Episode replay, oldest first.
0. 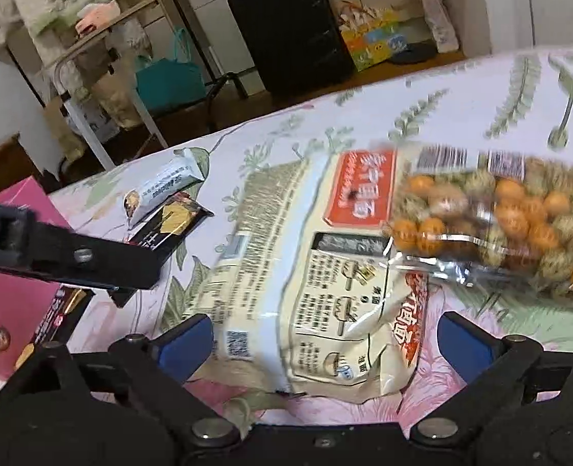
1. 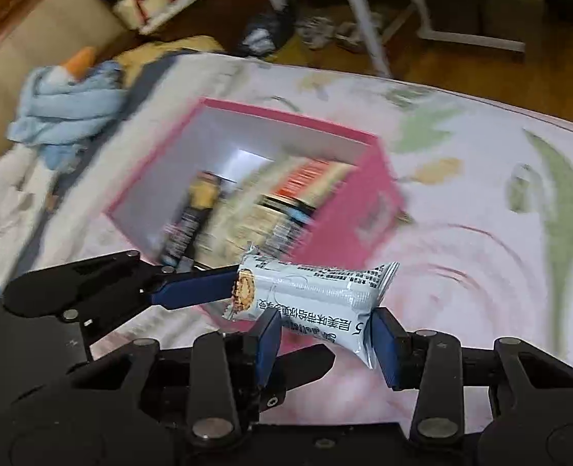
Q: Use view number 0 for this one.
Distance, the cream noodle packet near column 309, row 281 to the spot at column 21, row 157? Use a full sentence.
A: The real-world distance between the cream noodle packet near column 309, row 281 and the spot at column 21, row 157 is approximately 1.545 metres.
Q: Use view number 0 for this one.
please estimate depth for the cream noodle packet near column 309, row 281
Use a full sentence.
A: Relative to the camera, the cream noodle packet near column 309, row 281 sits at a depth of 0.185 metres.
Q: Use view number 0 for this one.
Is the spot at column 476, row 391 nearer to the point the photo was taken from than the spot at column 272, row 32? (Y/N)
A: Y
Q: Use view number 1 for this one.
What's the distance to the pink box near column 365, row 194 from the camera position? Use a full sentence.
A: Relative to the camera, the pink box near column 365, row 194 sits at a depth of 0.324 metres.
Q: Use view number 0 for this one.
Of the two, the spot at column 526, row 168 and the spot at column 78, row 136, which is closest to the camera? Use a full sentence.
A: Out of the spot at column 526, row 168 and the spot at column 78, row 136, closest to the camera is the spot at column 526, row 168.
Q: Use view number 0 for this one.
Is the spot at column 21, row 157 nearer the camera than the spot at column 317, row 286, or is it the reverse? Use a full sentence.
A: Between the spot at column 21, row 157 and the spot at column 317, row 286, the one closer to the camera is the spot at column 317, row 286.
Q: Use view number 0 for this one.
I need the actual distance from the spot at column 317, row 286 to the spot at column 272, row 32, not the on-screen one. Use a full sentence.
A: The spot at column 272, row 32 lies at a distance from the spot at column 317, row 286 of about 1.424 metres.
